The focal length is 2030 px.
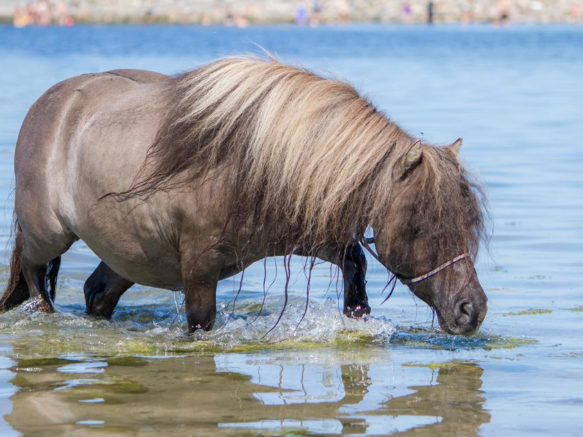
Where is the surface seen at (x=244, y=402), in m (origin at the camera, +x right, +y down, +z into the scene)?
(-0.22, 0.85, 9.31)

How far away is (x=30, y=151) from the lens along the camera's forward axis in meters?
12.4

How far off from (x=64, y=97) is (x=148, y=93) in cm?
88

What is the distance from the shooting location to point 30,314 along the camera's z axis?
43.5ft

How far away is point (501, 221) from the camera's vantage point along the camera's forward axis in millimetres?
21093

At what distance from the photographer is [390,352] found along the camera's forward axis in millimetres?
11558

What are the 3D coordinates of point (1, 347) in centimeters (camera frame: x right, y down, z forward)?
(-167, 74, 1171)

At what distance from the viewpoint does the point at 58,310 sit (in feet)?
47.9

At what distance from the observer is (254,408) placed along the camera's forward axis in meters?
9.14

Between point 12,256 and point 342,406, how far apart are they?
4.93 m

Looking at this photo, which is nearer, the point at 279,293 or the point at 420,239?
the point at 420,239

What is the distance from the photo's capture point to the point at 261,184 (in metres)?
10.3

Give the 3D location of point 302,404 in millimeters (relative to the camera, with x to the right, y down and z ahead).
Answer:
(51, 849, 9281)

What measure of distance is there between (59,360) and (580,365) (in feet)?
9.26

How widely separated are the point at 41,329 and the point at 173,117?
2280 millimetres

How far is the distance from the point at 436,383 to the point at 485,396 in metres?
0.48

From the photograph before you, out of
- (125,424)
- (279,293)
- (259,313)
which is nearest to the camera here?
(125,424)

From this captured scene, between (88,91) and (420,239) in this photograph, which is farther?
(88,91)

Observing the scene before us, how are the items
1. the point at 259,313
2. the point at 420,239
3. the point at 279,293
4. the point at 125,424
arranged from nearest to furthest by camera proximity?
the point at 125,424 → the point at 420,239 → the point at 259,313 → the point at 279,293

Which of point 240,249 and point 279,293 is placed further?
point 279,293

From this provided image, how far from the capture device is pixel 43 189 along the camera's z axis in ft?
40.2

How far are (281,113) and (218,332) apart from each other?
1.98m

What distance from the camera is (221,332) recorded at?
11.9m
